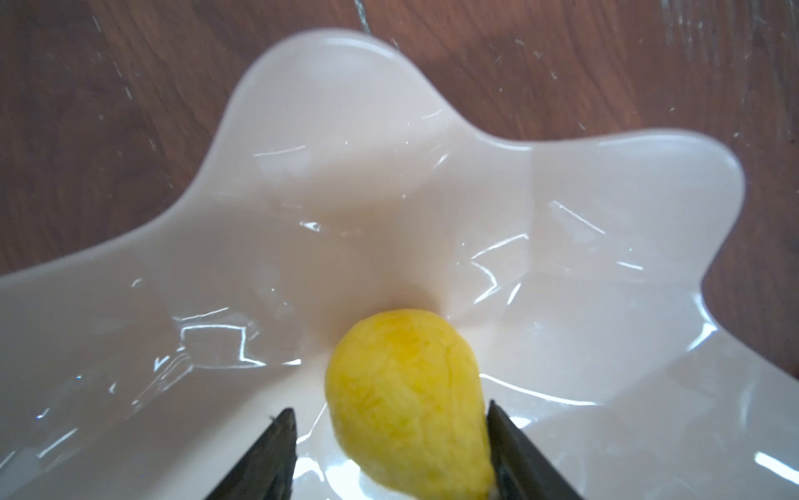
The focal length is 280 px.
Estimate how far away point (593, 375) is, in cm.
11.7
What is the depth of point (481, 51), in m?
0.131
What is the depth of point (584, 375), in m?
0.118
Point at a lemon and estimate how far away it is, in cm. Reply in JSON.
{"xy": [405, 390], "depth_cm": 7.8}
